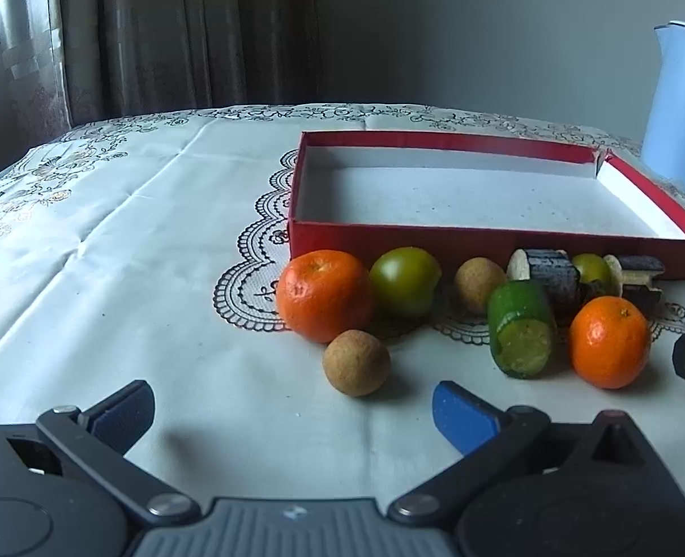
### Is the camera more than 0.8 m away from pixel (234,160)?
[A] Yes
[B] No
B

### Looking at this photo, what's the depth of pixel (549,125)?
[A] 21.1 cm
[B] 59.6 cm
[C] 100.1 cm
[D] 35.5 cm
B

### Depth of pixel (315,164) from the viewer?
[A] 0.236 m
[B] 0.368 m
B

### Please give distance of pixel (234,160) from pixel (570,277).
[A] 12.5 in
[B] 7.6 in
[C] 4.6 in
A

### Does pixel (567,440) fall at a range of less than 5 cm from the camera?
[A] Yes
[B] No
B

